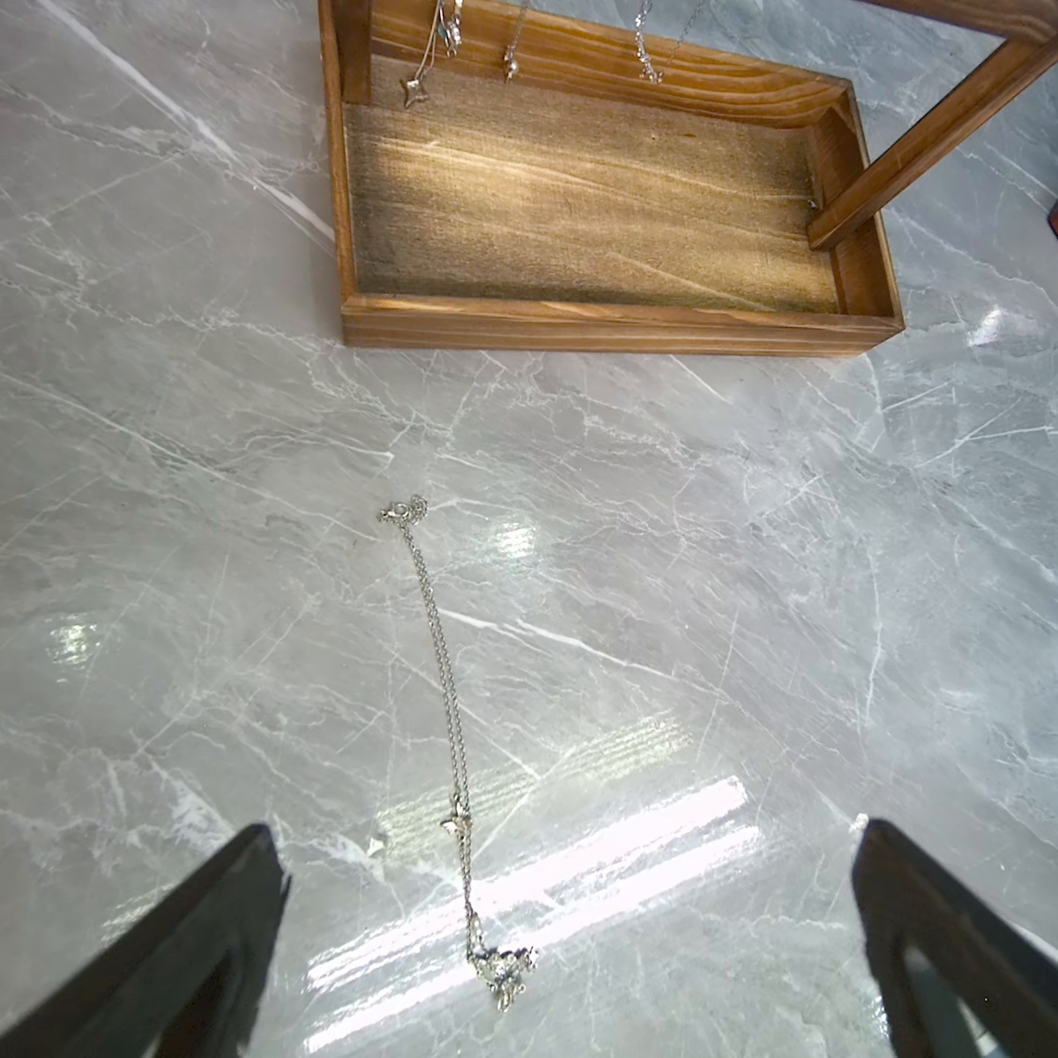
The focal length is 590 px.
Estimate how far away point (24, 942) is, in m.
0.201
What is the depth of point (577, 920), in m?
0.260
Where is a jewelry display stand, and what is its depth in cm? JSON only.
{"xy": [581, 207], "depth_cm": 32.0}
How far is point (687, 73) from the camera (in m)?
0.332
